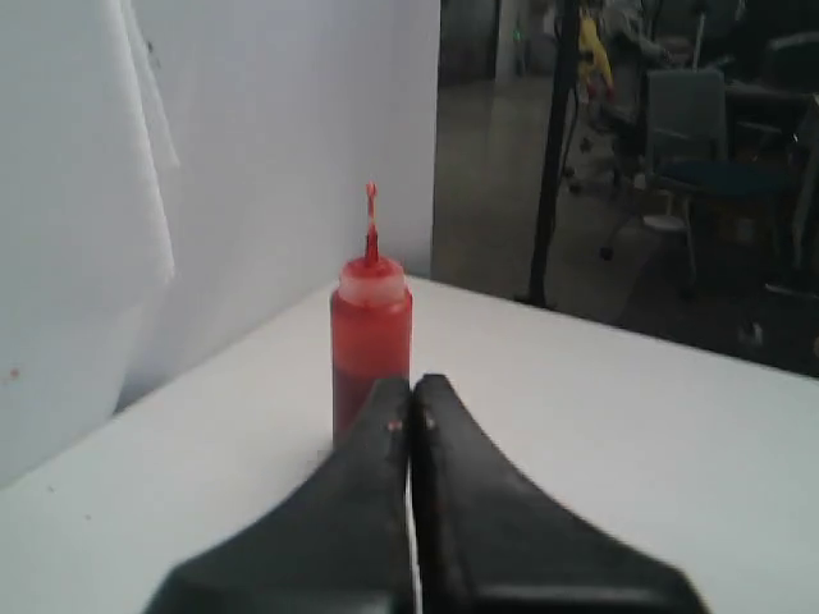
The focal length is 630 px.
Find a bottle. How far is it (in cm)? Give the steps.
Pixel: (373, 330)
Opposite edges: (330, 313), (412, 313)
Span in pixels = 412 - 330 = 82 px
Real span: about 6.8 cm
Distance from the camera = focal length * real span / span in pixels = 630 * 6.8 / 82 = 52.2 cm
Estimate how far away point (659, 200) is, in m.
3.648
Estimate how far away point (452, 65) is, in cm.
528.4
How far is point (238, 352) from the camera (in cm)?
72.9
